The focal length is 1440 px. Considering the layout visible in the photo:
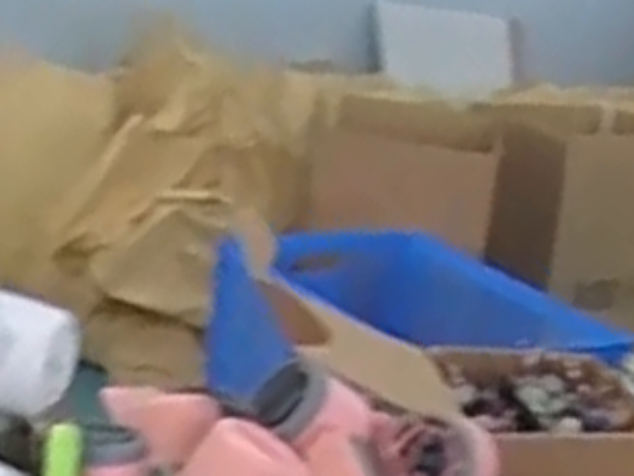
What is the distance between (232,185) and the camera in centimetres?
291.3

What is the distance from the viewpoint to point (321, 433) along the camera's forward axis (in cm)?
82.3

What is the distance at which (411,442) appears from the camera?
840mm

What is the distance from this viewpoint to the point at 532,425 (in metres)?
0.94

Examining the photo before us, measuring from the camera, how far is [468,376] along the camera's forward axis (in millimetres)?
1016

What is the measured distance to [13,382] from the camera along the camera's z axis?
716 mm

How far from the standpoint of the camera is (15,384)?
2.351 feet

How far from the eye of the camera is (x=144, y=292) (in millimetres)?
2603

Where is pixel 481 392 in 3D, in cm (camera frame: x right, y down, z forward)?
(11.4, 10.7, 98.6)

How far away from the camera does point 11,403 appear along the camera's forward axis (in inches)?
28.38

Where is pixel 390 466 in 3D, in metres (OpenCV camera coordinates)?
(0.044, 0.135, 0.842)
